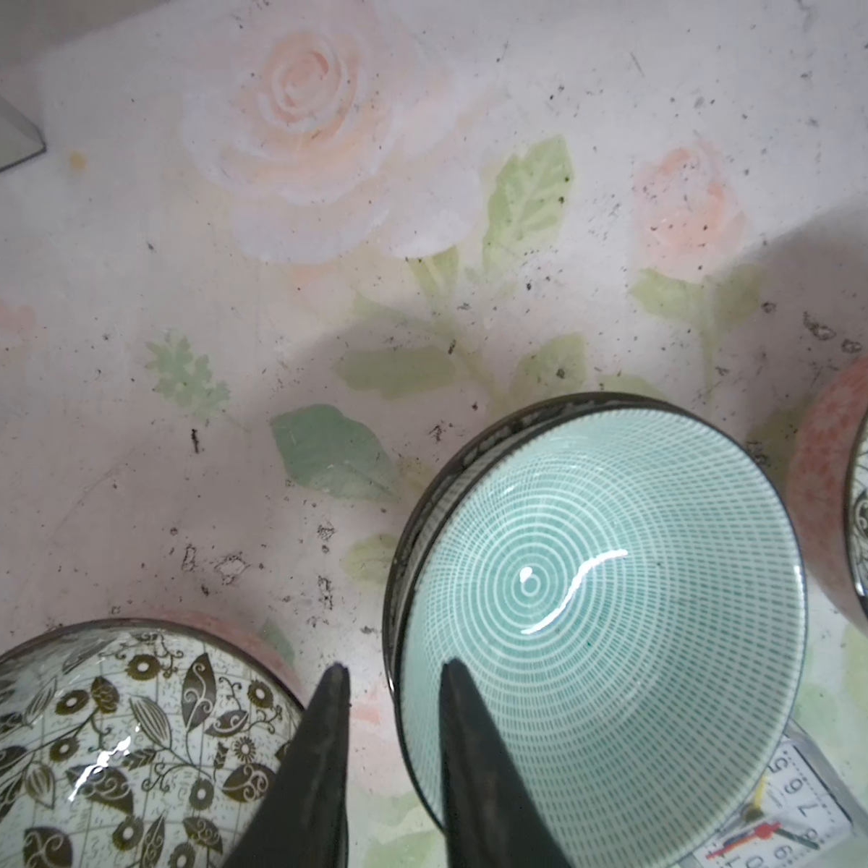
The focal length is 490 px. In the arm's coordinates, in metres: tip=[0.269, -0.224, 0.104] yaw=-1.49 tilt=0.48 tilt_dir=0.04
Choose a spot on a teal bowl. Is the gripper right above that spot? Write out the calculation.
Teal bowl: pixel (600, 601)
Going straight down, the gripper lands at: (391, 656)
Error right in the image ~ 0.073 m
Error up in the image ~ -0.007 m (measured parallel to the ground, though from here the point appears above the landing spot)
Image right, in the arm's axes = (cos(yaw), sin(yaw)) = (cos(-1.49), sin(-1.49)) = (0.081, -0.997)
Image up, in the arm's axes = (-sin(yaw), cos(yaw)) = (0.997, 0.081)
Move = error right * image right + error up * image up = 0.073 * (0.081, -0.997) + (-0.007) * (0.997, 0.081) = (-0.001, -0.073) m
Target = tip + move = (0.269, -0.224) + (-0.001, -0.073) = (0.268, -0.297) m
Length of the move = sqrt((-0.001)**2 + (-0.073)**2) = 0.073 m
Lined up (within 0.02 m)? 0.073 >= 0.02, so no
